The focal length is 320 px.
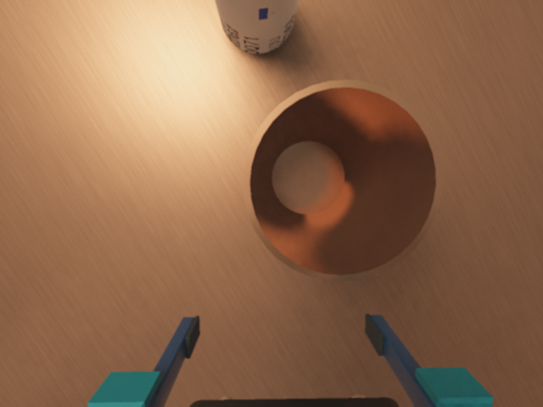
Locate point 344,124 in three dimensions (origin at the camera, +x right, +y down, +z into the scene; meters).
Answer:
(0.042, -0.046, 0.184)

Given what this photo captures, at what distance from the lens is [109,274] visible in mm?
248

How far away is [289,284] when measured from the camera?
25.4cm

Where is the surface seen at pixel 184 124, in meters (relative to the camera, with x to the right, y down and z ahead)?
(-0.065, -0.059, 0.238)

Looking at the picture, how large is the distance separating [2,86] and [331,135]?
0.787 ft

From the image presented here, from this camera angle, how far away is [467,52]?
0.787ft

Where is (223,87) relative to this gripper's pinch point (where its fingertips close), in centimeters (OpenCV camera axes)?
(-4.1, -14.1, 9.1)

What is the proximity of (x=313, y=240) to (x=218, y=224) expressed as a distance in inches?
3.54

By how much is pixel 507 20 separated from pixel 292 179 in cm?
20.0

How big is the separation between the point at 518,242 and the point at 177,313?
0.280 metres

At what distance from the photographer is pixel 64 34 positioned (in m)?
0.229

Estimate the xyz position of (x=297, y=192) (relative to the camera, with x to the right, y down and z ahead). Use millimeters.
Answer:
(20, -8, 242)

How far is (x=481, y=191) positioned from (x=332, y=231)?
0.141 metres

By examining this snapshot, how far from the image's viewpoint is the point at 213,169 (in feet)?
0.796

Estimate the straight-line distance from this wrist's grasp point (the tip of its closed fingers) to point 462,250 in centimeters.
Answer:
18.6

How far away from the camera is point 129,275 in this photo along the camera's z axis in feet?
0.817

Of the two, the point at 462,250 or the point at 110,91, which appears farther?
the point at 462,250

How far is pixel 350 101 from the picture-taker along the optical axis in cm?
15.0

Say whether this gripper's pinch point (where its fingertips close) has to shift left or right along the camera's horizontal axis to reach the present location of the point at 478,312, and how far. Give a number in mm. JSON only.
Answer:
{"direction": "right", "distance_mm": 166}

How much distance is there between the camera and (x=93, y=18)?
0.229m

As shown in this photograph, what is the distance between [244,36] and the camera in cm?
20.2

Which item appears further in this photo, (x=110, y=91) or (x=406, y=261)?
(x=406, y=261)

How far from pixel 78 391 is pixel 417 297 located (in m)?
0.286
